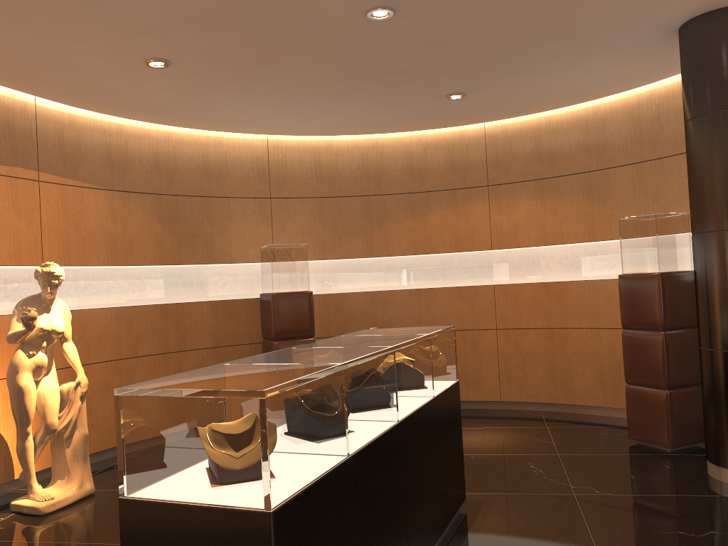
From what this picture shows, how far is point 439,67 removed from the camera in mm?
5278

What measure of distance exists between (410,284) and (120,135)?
11.7ft

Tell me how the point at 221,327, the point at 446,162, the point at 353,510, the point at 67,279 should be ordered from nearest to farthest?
the point at 353,510, the point at 67,279, the point at 221,327, the point at 446,162

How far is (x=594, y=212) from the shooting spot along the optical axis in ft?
21.9

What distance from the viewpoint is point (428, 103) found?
632cm

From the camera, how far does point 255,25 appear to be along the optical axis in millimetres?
4226

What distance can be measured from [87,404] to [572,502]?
4299 millimetres

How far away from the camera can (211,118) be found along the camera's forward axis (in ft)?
21.1

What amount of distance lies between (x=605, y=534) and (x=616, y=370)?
10.3 ft

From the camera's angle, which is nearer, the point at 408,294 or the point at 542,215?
the point at 542,215

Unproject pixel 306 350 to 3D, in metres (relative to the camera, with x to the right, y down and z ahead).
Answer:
(-0.28, 0.38, 3.11)

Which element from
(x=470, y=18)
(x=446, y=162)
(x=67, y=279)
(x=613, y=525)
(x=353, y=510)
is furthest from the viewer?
(x=446, y=162)

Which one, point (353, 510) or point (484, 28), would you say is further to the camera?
point (484, 28)

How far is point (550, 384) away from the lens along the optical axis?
276 inches

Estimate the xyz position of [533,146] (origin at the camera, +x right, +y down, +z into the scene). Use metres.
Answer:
(1.90, -1.42, 7.07)

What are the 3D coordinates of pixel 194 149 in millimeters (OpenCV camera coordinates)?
(-1855, -1350, 6898)

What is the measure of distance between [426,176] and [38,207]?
416 centimetres

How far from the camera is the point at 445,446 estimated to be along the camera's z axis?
3838 mm

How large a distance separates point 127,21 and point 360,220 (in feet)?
12.9

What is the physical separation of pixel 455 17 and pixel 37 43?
2869mm

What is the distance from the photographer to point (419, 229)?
7535 millimetres

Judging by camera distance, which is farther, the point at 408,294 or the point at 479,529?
the point at 408,294

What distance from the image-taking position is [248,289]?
7.18m
